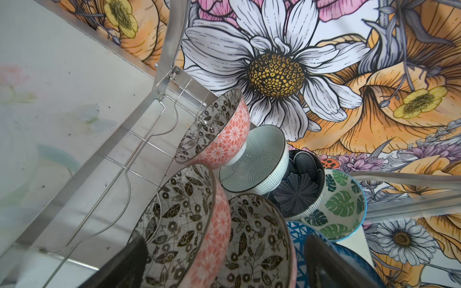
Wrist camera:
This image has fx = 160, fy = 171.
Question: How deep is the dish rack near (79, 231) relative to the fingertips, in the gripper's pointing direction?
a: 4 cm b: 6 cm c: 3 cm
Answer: b

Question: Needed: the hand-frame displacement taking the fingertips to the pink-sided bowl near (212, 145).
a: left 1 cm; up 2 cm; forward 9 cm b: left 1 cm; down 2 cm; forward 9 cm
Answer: a

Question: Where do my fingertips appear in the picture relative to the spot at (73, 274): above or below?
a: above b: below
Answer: a

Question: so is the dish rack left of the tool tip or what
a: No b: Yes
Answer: b

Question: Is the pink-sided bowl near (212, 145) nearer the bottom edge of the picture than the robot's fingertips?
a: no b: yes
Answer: a

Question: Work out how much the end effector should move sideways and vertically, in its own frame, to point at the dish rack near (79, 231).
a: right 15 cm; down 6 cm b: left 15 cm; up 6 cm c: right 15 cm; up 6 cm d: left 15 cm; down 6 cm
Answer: d

